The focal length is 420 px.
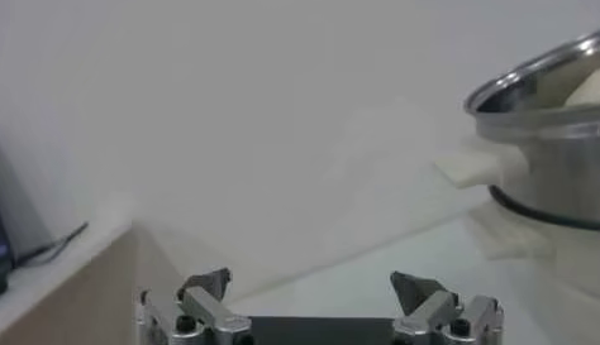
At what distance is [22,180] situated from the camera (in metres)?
0.69

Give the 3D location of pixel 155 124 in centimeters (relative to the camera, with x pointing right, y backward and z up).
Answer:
(-22.6, -64.5, 7.5)

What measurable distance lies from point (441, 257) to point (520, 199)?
0.926ft

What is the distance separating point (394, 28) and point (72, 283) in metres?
0.67

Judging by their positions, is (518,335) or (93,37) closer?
(518,335)

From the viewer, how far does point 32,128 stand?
664mm

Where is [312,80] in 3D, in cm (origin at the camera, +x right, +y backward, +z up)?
(1.7, -60.7, 13.4)

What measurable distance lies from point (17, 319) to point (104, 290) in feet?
0.94

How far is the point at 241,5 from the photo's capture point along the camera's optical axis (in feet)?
1.94

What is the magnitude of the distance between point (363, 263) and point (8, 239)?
572 mm

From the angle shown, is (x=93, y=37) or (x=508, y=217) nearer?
(x=508, y=217)

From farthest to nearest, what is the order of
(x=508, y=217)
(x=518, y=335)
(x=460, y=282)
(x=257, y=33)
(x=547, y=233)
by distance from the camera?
(x=257, y=33), (x=460, y=282), (x=518, y=335), (x=508, y=217), (x=547, y=233)

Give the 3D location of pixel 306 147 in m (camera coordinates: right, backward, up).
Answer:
(0.010, -0.632, 0.038)

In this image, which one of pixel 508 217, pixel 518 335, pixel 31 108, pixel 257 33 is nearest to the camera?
pixel 508 217

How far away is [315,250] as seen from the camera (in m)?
0.67

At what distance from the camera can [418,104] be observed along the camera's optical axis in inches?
23.68

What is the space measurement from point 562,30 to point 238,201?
0.52 meters

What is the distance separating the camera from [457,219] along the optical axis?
2.075 ft

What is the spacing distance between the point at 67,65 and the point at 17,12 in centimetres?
10.6

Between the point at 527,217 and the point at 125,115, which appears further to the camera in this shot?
the point at 125,115

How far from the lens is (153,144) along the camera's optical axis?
65.3 centimetres

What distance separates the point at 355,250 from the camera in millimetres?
662

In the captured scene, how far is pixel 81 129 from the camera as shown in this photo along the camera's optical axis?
657mm
